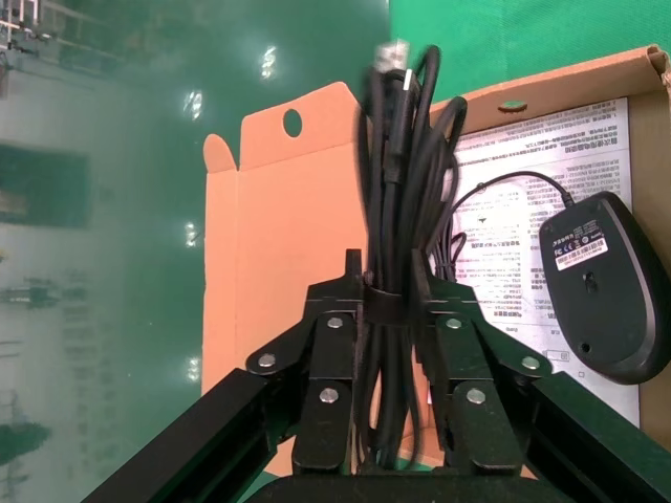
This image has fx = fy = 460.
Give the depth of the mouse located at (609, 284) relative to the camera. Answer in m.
0.246
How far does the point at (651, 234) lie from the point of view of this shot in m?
0.245
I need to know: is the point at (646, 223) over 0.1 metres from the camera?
yes
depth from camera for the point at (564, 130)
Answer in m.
0.279
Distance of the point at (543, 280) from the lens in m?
0.286
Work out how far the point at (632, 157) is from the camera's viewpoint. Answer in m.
0.252
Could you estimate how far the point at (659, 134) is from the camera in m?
0.243
